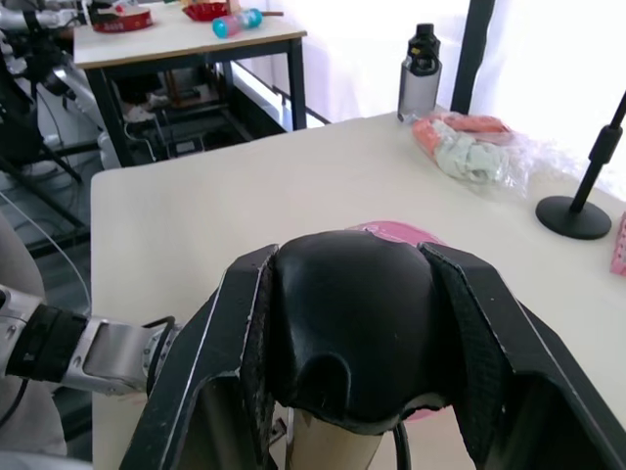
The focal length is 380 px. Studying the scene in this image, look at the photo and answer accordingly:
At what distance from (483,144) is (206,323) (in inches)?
27.70

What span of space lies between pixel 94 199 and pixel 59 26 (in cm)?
125.8

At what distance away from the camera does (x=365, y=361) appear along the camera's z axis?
0.064m

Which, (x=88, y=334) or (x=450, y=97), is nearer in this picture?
(x=88, y=334)

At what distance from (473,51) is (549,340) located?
1.056 meters

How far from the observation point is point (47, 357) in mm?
309

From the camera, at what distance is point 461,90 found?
99.9 centimetres

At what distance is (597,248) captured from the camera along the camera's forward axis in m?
0.542

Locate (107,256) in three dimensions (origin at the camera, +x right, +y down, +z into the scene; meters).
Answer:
(-0.309, 0.038, 0.561)

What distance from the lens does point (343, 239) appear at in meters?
0.084

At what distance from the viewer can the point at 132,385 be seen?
1.064 ft

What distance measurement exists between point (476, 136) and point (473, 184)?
102 mm

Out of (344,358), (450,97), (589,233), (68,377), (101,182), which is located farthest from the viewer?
(450,97)

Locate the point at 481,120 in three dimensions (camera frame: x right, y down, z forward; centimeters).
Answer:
(32.2, -21.2, 73.7)

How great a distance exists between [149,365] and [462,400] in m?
0.316

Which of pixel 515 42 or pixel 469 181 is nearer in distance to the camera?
pixel 469 181

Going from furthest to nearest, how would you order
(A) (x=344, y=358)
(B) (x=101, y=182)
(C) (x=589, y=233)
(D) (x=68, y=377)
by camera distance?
(B) (x=101, y=182) > (C) (x=589, y=233) > (D) (x=68, y=377) > (A) (x=344, y=358)

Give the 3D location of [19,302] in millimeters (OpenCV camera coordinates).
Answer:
(-250, 60, 317)

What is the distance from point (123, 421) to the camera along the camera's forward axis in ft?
1.211

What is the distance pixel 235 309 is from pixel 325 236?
29mm

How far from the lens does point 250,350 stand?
0.202 ft

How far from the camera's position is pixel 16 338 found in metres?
0.306

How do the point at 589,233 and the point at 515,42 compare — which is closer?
the point at 589,233
